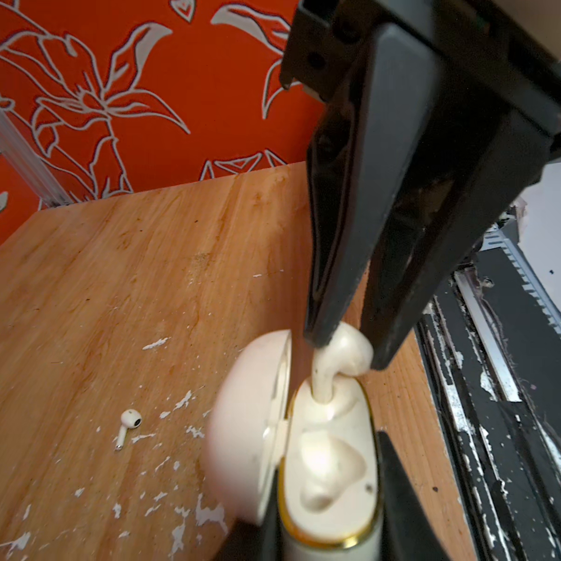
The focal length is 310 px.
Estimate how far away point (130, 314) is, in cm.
40.4
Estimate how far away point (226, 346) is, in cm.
34.4
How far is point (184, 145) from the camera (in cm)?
68.8
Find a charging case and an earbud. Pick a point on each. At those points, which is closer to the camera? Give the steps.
Charging case: at (250, 454), depth ≈ 6.6 cm
Earbud: at (132, 417), depth ≈ 30.3 cm
Depths: 6.6 < 30.3
Answer: charging case
